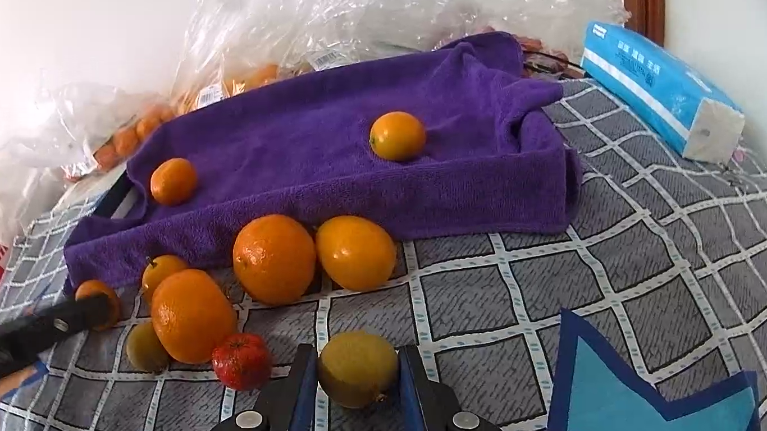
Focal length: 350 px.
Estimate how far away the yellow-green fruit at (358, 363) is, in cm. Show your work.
Real size ≈ 2.6 cm
Edge pixels: (358, 330), (358, 408)
Size in pixels = 408 − 330 = 78 px
Distance = focal length × real size ÷ size in pixels = 350 × 2.6 ÷ 78 = 11.7 cm
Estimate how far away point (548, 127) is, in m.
0.157
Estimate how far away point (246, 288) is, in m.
0.153
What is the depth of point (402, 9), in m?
0.271
